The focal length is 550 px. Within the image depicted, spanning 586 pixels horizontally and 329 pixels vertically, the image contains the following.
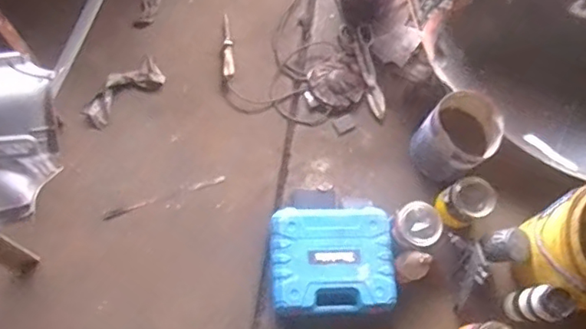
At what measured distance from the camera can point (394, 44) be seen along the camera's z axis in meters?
1.502

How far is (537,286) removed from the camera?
4.097 feet

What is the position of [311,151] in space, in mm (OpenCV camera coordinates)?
(45, -34, 1428)

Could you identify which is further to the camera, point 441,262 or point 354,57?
point 354,57

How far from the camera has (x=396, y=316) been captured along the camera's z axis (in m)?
1.315

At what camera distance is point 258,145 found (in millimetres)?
1406

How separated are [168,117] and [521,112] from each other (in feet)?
3.100

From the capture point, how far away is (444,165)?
4.327 ft

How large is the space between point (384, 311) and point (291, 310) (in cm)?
22.1

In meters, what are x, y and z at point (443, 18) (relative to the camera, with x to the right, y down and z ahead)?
(0.399, -0.390, 1.490)

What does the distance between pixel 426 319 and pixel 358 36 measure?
0.751m

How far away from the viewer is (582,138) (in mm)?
1461

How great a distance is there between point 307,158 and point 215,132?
0.244 meters

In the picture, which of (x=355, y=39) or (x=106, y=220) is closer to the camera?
(x=106, y=220)

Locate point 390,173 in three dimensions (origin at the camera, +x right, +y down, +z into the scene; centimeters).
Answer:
(24.9, 2.3, 143.2)

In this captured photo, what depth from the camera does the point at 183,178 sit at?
4.435 feet

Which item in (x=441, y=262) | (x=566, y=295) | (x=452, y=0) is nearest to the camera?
(x=566, y=295)

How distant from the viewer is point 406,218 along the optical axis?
1282 millimetres

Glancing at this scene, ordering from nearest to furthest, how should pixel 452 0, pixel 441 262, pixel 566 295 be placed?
pixel 566 295 → pixel 441 262 → pixel 452 0

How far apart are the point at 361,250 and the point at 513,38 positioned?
70.5cm

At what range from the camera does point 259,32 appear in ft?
4.821

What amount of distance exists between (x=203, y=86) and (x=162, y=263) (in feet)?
1.487
